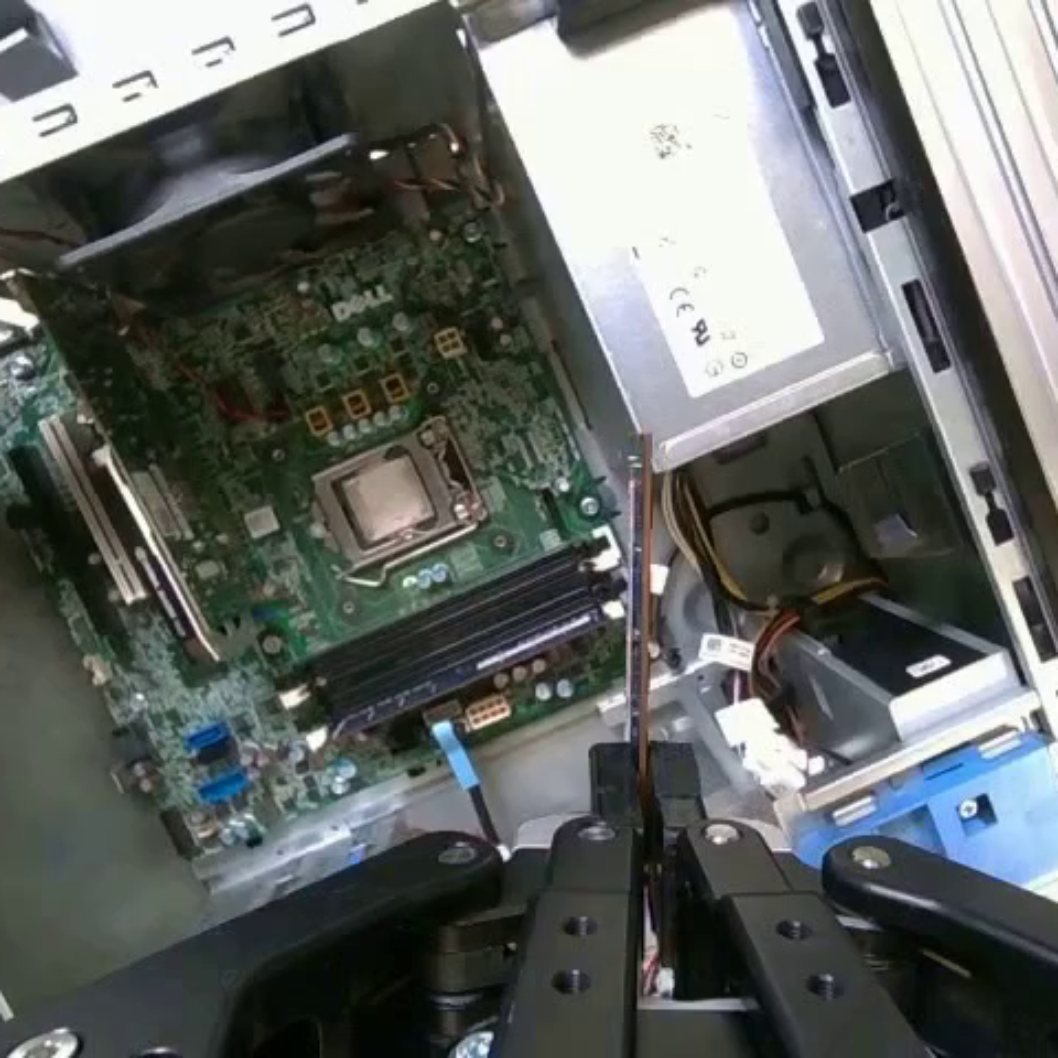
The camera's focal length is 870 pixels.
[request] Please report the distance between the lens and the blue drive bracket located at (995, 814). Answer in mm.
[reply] 259 mm
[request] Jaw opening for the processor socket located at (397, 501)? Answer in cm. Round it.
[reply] 7 cm
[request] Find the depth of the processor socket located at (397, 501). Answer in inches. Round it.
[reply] 15 in
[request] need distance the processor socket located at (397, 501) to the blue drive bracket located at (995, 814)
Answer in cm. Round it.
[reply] 26 cm
